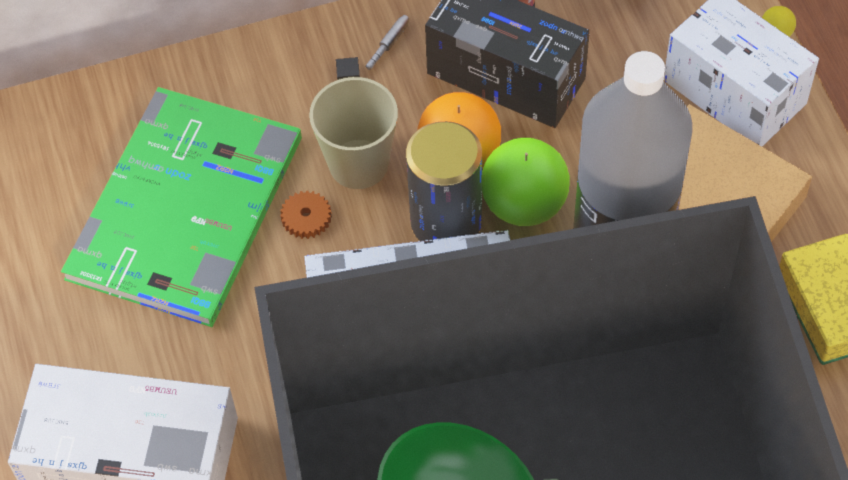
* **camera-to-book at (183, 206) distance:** 1.71 metres
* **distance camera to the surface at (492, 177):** 1.66 metres
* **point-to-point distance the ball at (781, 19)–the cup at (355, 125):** 0.42 metres
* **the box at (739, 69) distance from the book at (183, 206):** 0.53 metres
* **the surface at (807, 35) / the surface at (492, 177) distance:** 1.17 metres
